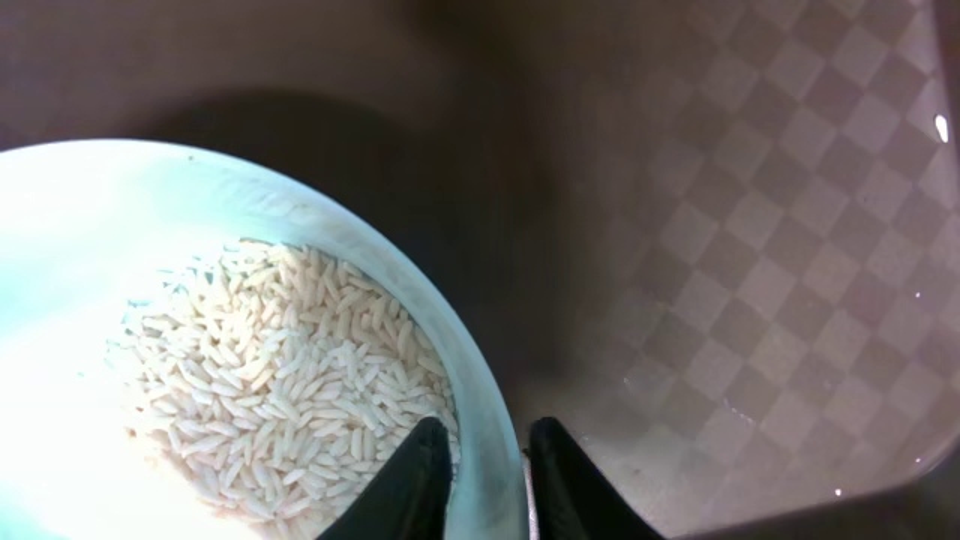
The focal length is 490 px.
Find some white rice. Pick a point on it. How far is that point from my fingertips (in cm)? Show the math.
Where the fingertips would meet: pixel (478, 443), depth ≈ 9.5 cm
White rice: pixel (278, 366), depth ≈ 10.4 cm
Forward = object depth - fingertip depth = 10.4 - 9.5 = 0.9 cm
Right of the fingertips ≈ -4.3 cm
Down from the fingertips ≈ -1.3 cm
Straight-line distance = √(forward² + right² + down²) = √(0.9² + (-4.3)² + (-1.3)²) = 4.6 cm
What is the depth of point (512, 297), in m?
0.120
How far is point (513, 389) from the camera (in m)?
0.121
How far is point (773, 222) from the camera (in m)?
0.123
